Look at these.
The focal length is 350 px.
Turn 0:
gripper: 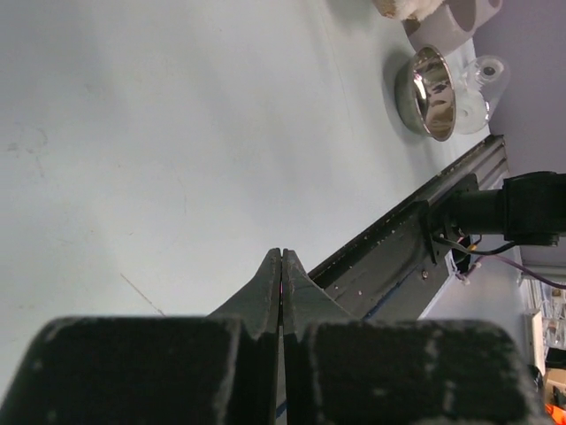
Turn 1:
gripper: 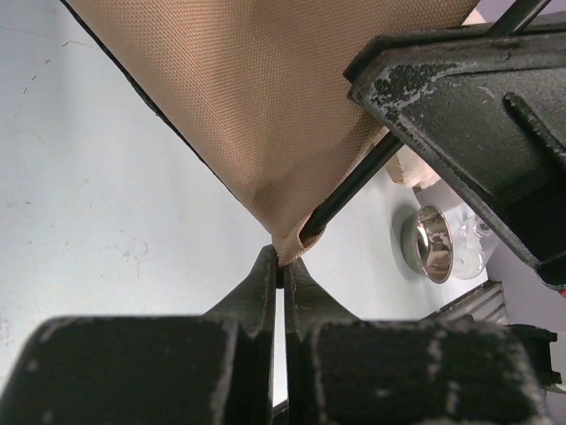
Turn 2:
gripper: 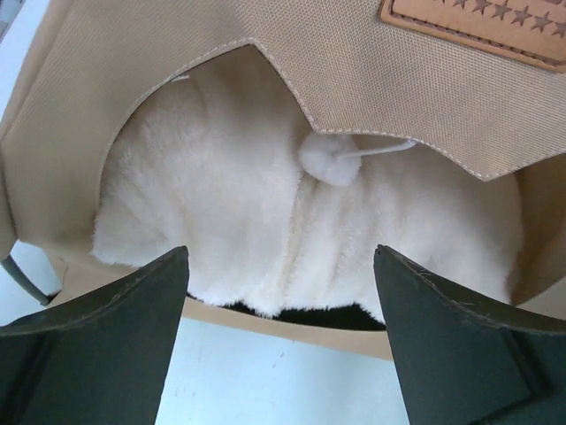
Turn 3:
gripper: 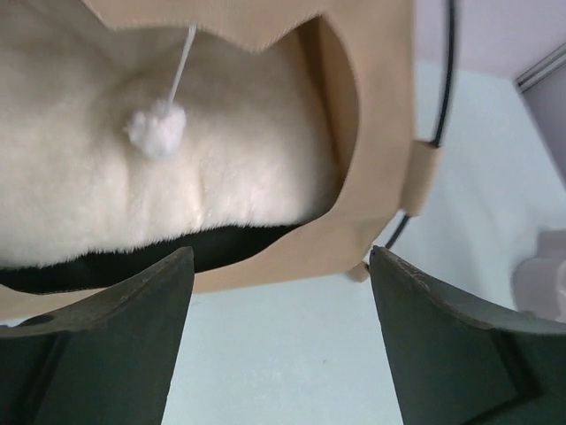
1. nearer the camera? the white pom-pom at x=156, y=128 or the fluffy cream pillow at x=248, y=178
The white pom-pom
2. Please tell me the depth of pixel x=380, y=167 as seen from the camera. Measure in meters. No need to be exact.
Approximately 0.25 m
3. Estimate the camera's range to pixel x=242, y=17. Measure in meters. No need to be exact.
Approximately 0.16 m
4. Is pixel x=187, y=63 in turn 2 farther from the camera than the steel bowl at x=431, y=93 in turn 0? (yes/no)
No
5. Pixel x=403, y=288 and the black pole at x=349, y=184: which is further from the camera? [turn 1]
Pixel x=403, y=288
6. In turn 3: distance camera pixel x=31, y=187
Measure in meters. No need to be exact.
Approximately 0.22 m
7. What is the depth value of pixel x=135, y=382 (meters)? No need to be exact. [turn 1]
Approximately 0.03 m
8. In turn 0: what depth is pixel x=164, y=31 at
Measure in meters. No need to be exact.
Approximately 0.22 m
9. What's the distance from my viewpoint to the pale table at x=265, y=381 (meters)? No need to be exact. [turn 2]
Approximately 0.30 m
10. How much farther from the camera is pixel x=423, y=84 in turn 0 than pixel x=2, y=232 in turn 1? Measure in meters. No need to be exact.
0.25 m
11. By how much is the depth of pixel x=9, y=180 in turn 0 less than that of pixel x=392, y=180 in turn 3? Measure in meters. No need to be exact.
0.09 m
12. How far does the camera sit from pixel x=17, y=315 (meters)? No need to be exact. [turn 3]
Approximately 0.25 m
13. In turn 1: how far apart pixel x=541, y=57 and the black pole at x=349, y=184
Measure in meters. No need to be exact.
Approximately 0.05 m
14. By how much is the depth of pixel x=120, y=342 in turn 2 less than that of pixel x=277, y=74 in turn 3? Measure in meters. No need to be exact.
0.22 m
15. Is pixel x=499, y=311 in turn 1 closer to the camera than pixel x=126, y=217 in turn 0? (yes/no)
No
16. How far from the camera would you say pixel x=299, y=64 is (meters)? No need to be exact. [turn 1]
Approximately 0.11 m
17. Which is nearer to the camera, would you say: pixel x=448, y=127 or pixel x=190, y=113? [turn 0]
Pixel x=190, y=113
